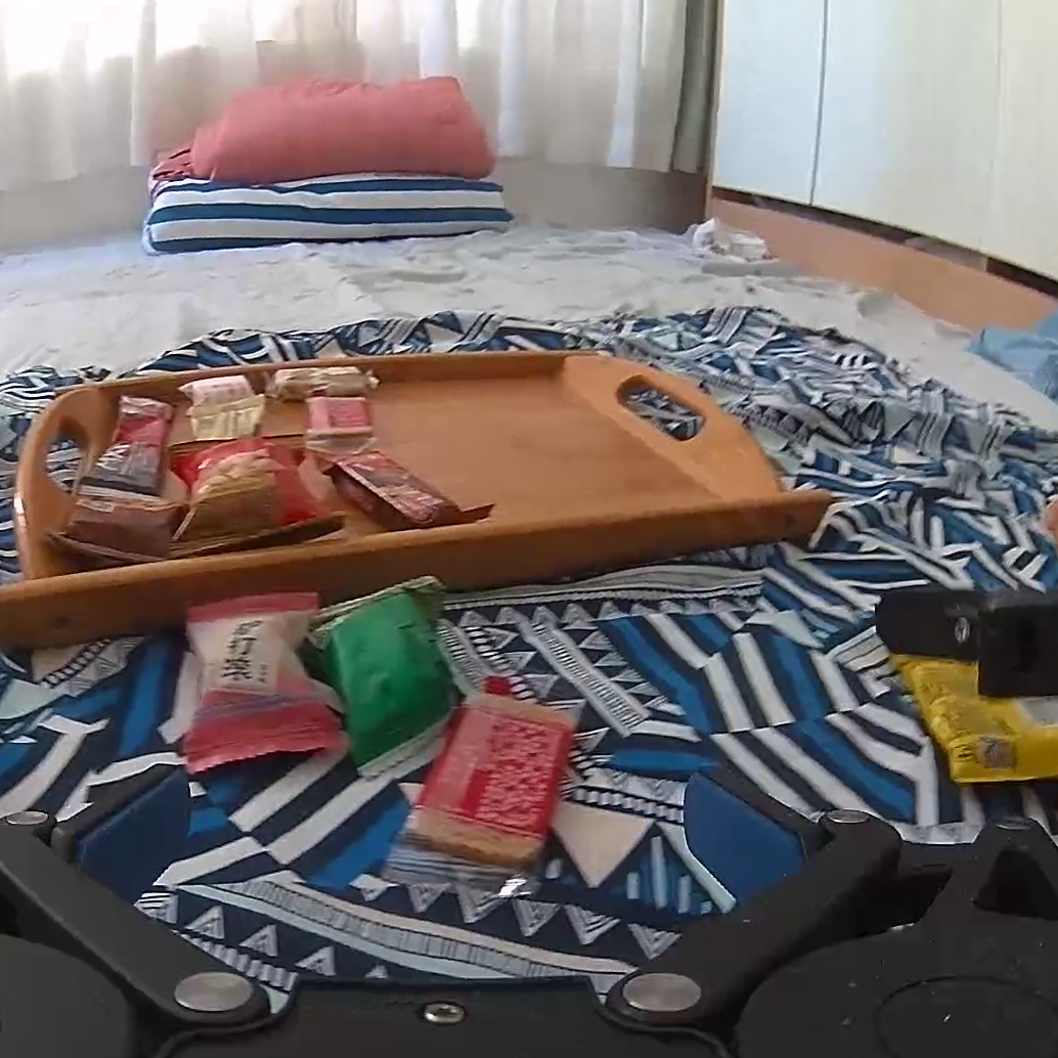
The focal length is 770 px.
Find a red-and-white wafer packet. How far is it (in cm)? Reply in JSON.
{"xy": [494, 786], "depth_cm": 20.5}
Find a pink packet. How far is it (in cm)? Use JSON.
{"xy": [254, 687], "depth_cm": 21.8}
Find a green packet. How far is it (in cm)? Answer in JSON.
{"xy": [392, 681], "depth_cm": 22.5}
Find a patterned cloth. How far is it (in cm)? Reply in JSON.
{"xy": [653, 656], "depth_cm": 26.7}
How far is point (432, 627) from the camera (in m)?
0.253
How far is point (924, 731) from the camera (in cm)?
23.0
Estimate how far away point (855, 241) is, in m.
1.180
